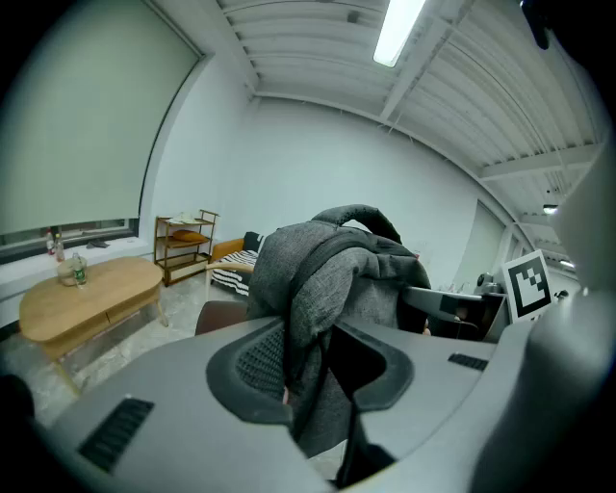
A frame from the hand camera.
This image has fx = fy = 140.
[request] Give me the depth of the surface at (401, 135). No need to be exact. Reply in plain English.
[reply] 200 centimetres, roughly.
[request] Give me the depth of the surface at (342, 165). No need to be exact. Reply in plain English.
[reply] 217 centimetres, roughly.
[request] Give me the depth of the surface at (248, 258). No need to be exact. Reply in plain English.
[reply] 202 centimetres, roughly.
[request] Give me the depth of the surface at (440, 189). No need to be exact. Reply in plain English.
[reply] 209 centimetres, roughly.
[request] Give me the depth of the surface at (216, 302). No need to be exact. Reply in plain English.
[reply] 99 centimetres, roughly.
[request] Give me the depth of the surface at (413, 186). No need to be exact. Reply in plain English.
[reply] 213 centimetres, roughly.
[request] Straight-line distance, the surface at (216, 302) to the surface at (413, 186)? No need to be exact. Reply in plain English.
[reply] Roughly 318 centimetres.
[request] Distance, the surface at (291, 160) to the surface at (440, 189)? No need to be exact. Reply in plain English.
[reply] I'd say 279 centimetres.
